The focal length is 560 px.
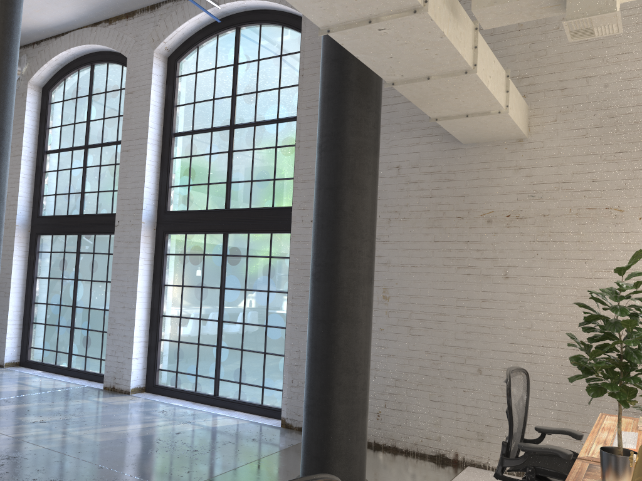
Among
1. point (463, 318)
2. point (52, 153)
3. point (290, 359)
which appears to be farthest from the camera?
point (52, 153)

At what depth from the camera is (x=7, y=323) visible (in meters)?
9.07

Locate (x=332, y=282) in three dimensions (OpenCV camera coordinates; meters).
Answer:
(0.09, 0.26, 4.34)

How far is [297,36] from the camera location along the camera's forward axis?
6.88 meters

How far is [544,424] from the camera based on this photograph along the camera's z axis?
4772mm

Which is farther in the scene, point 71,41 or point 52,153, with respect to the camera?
point 52,153

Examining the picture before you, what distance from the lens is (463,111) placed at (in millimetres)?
4378

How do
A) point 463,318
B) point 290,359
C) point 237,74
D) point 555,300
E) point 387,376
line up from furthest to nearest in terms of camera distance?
point 237,74
point 290,359
point 387,376
point 463,318
point 555,300

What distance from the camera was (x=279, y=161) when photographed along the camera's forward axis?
6869 mm

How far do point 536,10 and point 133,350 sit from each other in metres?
6.41

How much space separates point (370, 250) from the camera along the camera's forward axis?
445 centimetres

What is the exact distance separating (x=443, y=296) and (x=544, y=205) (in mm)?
1231

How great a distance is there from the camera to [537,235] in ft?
16.2

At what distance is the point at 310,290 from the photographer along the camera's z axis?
450 cm

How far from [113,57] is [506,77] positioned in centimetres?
654

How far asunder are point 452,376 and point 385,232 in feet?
5.10

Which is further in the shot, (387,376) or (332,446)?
(387,376)

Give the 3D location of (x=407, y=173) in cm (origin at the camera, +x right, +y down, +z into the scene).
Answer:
(87, -77, 562)

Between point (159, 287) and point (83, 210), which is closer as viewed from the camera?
point (159, 287)

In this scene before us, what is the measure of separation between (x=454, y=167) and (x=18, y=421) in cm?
521

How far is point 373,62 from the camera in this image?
350cm

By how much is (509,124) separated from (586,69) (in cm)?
90

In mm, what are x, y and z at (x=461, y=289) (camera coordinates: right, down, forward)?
(1321, 377, 5241)
